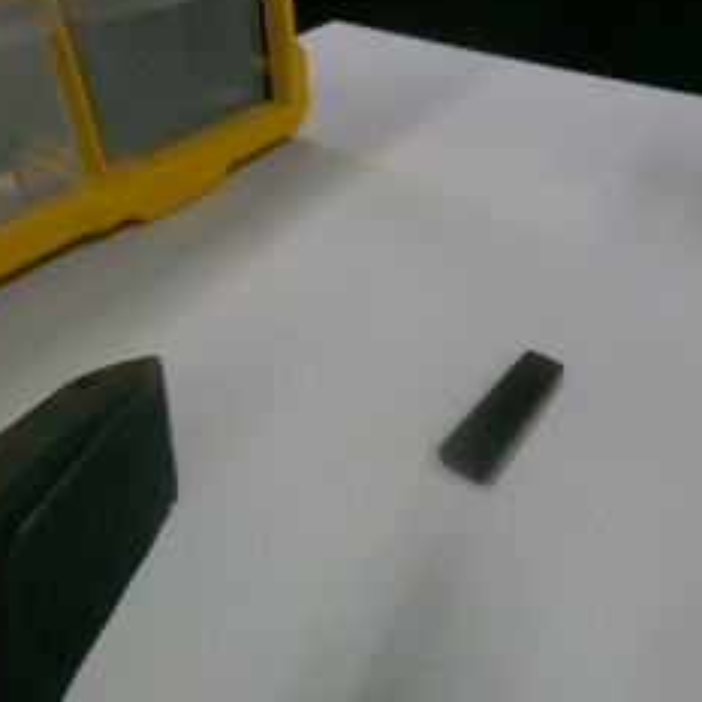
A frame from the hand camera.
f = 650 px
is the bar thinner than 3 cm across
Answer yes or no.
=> Yes
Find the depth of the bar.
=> The bar sits about 21.9 cm away.
